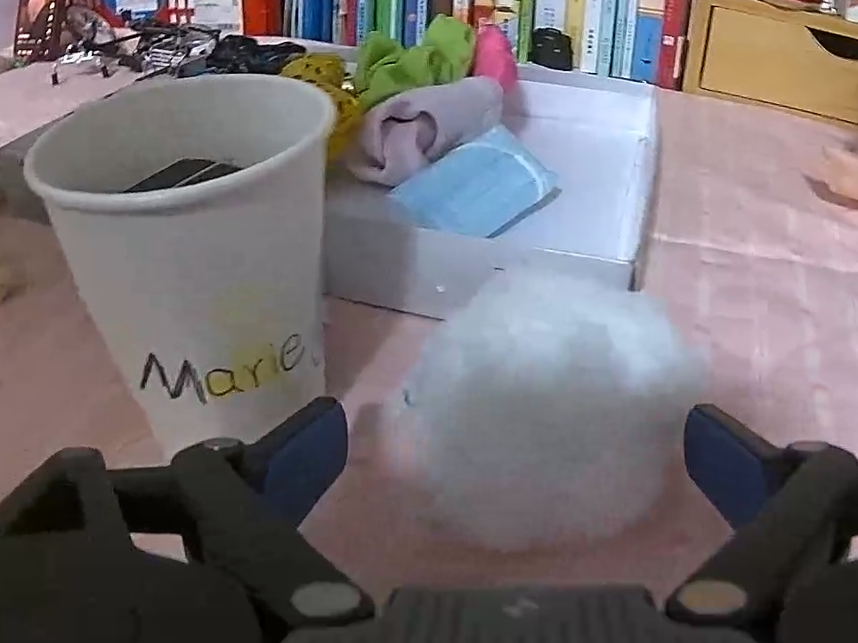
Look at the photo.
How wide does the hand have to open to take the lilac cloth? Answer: About 3.2 centimetres.
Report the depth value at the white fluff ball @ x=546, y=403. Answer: About 14.0 centimetres.
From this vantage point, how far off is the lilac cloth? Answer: About 28.0 centimetres.
